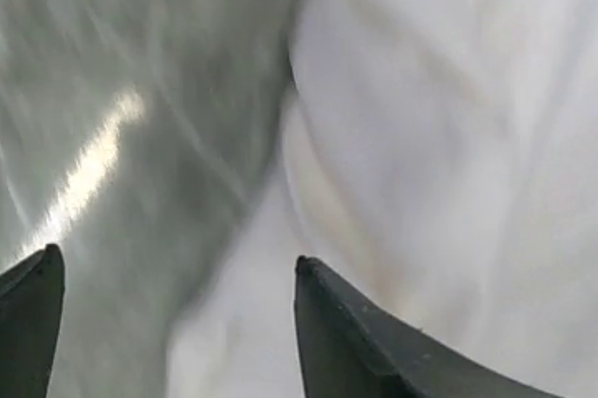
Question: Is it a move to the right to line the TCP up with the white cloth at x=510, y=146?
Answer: yes

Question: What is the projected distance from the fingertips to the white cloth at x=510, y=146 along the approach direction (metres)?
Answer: 0.106 m or so.

